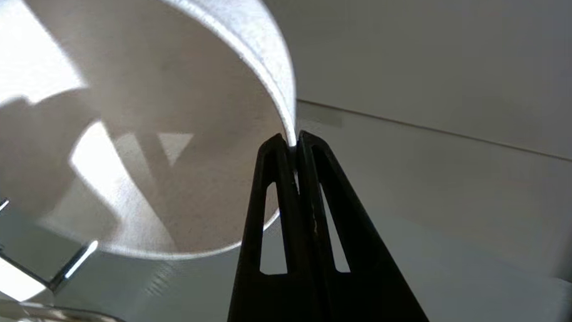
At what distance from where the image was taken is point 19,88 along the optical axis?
0.487 ft

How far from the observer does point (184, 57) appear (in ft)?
0.514

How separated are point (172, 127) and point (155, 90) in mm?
17

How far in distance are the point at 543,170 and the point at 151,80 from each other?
0.185 meters

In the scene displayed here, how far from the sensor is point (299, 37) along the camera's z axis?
213mm

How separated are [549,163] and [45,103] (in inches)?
8.76

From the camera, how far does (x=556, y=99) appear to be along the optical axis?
0.552 ft

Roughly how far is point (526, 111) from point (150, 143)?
0.163m

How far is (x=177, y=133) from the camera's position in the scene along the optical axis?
17.5 centimetres

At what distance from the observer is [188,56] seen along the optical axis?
6.14 inches

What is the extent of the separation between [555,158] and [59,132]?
0.218 m

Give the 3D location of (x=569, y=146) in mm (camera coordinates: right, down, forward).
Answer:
(121, -6, 182)

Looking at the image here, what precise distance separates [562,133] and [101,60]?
19.3 centimetres

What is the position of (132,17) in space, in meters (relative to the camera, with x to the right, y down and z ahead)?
(-0.057, -0.052, 0.145)

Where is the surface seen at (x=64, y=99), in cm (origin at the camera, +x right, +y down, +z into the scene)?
(-9.2, -2.5, 16.1)

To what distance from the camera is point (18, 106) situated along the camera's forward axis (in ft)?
0.495

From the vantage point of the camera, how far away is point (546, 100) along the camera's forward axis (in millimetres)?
171

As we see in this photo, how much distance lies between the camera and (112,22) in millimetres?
145
